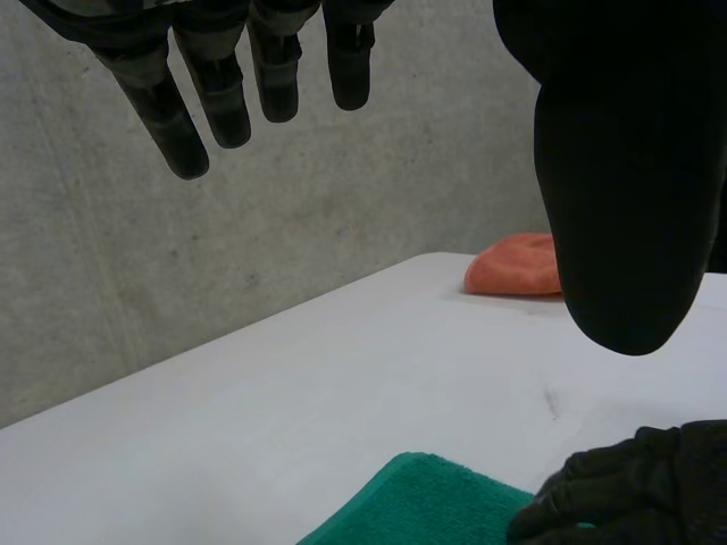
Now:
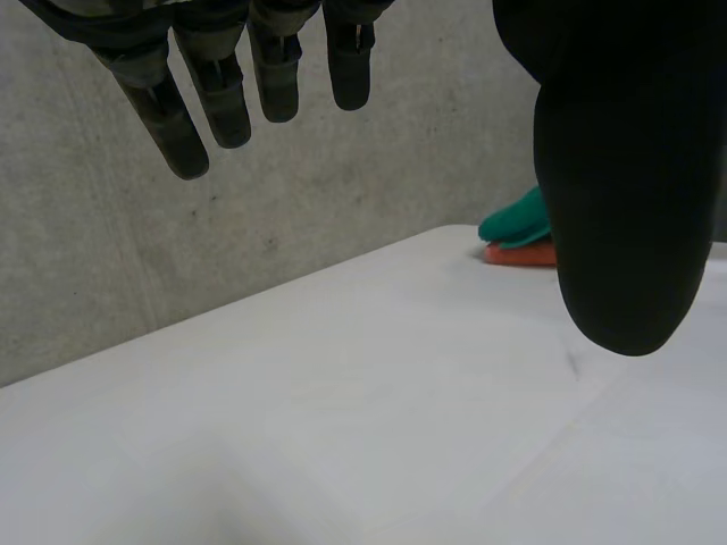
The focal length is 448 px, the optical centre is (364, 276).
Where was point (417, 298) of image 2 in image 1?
[398, 332]
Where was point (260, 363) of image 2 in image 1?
[244, 407]
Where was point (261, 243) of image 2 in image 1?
[243, 279]
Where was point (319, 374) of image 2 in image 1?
[303, 417]
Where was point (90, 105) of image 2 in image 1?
[69, 150]
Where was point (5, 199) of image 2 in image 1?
out of view
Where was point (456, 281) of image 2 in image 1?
[436, 313]
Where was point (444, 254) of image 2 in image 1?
[424, 285]
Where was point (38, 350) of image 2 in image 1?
[14, 398]
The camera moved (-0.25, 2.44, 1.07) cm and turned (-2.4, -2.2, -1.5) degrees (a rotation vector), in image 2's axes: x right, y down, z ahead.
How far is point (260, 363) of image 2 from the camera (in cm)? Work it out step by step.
Same point in image 1: (244, 407)
Lens distortion: small
Corrected for the turn = (244, 407) rotated by (2.4, 2.2, 1.5) degrees = (260, 383)
Disparity in y = 383 - 363 = 20 px
Pixels from centre = 383 - 276 = 107 px
Depth = (focal length * move down - pixels from centre * move ahead) / disparity = (448 * 2.44 - 107 * 1.07) / 20 = (1093.12 - 114.49) / 20 = 978.63 / 20 = 48.9 cm
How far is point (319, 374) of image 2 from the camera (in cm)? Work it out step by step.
Same point in image 1: (303, 417)
Lens distortion: small
Corrected for the turn = (303, 417) rotated by (2.4, 2.2, 1.5) degrees = (318, 395)
Disparity in y = 395 - 374 = 21 px
Pixels from centre = 395 - 276 = 119 px
Depth = (focal length * move down - pixels from centre * move ahead) / disparity = (448 * 2.44 - 119 * 1.07) / 21 = (1093.12 - 127.33) / 21 = 965.79 / 21 = 46.0 cm
